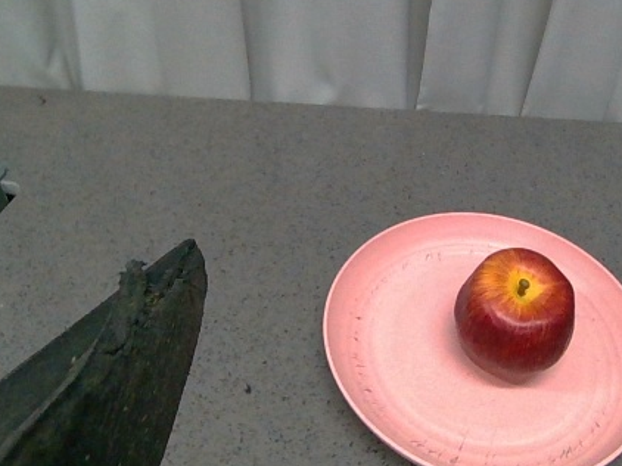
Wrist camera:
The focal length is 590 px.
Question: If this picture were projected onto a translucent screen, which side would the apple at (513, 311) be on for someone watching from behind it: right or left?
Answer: Left

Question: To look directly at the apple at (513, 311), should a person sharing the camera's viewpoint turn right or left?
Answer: Right

